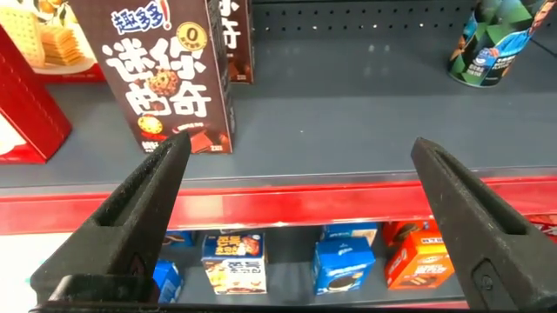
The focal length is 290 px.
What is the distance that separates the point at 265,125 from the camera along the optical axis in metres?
0.303

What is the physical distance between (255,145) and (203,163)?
0.175 feet

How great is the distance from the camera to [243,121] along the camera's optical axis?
1.011ft

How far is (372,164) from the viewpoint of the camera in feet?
0.871

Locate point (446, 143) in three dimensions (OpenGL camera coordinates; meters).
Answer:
(0.173, 0.017, -0.292)

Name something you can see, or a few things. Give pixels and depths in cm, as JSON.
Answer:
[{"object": "brown box", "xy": [165, 74], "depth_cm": 21.6}, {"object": "red box", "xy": [21, 117], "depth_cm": 23.9}, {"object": "grey shelf", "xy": [338, 122], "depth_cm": 31.0}, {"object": "chip can", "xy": [489, 48], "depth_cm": 33.3}]

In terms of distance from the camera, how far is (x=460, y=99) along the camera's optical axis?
0.346 metres

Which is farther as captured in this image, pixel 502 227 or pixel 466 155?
pixel 466 155

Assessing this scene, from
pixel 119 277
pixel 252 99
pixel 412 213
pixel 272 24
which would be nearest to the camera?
pixel 119 277

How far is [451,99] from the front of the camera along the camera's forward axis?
0.346 meters

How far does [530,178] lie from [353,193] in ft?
0.554

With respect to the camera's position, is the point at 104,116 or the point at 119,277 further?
the point at 104,116

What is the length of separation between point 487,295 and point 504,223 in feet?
0.067

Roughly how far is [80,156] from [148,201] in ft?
0.785

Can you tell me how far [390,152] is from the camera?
279 mm

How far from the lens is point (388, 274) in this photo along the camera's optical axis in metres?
0.582

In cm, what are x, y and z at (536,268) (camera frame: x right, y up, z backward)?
(6.0, -2.5, -6.5)

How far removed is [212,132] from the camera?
0.838 ft
